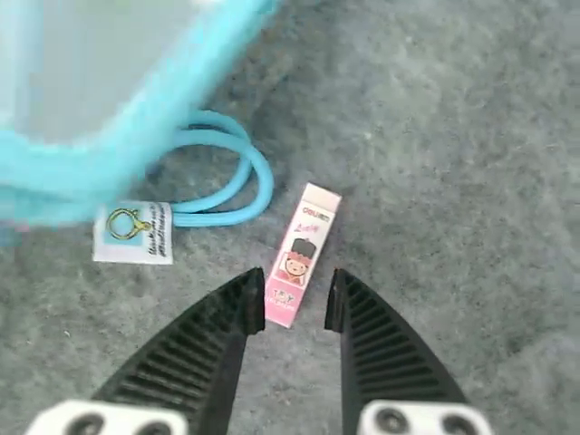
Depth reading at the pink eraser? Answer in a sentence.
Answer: The depth at the pink eraser is 6.7 inches.
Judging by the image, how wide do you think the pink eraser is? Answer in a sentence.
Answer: Edge to edge, the pink eraser spans 0.6 inches.
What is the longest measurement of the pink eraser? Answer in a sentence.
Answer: The estimate for the length of the pink eraser is 2.3 inches.
